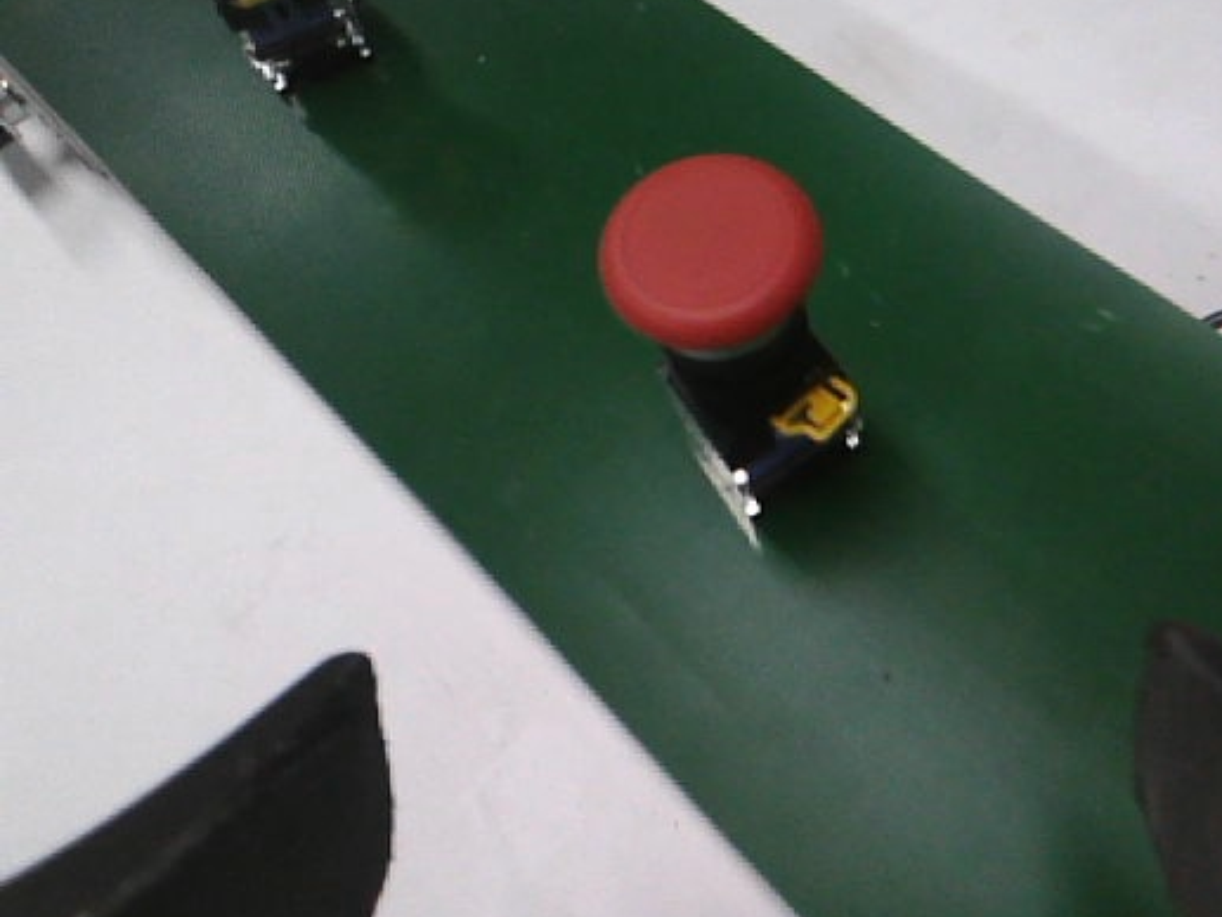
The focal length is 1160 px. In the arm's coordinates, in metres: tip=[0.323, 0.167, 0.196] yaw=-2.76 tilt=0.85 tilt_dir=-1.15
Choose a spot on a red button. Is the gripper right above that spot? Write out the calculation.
Red button: at (712, 249)
Going straight down, the gripper lands at: (811, 870)
Gap right in the picture ≈ -0.011 m
Gap up in the picture ≈ 0.085 m
Picture right, in the arm's axes = (cos(yaw), sin(yaw)) = (cos(-2.76), sin(-2.76)) = (-0.928, -0.372)
Picture up, in the arm's axes = (-sin(yaw), cos(yaw)) = (0.372, -0.928)
Move = gap right × picture right + gap up × picture up = -0.011 × (-0.928, -0.372) + 0.085 × (0.372, -0.928) = (0.042, -0.075) m
Target = tip + move = (0.323, 0.167) + (0.042, -0.075) = (0.365, 0.092) m
Distance to move = √(0.042² + (-0.075)²) = 0.086 m
Lined up (within 0.02 m)? 0.086 ≥ 0.02, so no
